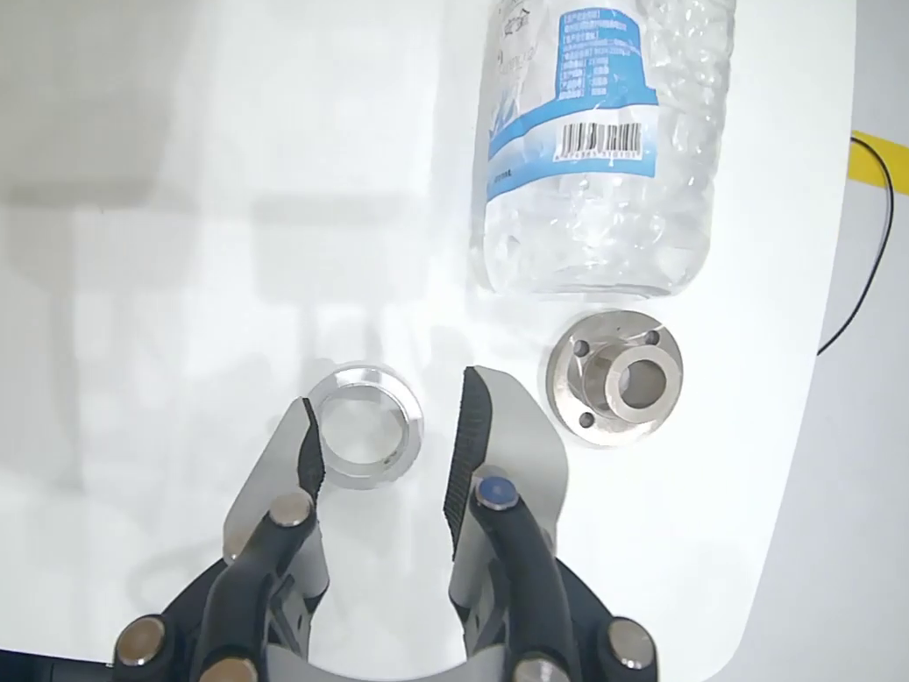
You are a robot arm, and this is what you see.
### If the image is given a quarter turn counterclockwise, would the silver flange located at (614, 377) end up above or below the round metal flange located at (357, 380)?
above

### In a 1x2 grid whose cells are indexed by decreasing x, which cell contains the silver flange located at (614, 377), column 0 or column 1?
column 0

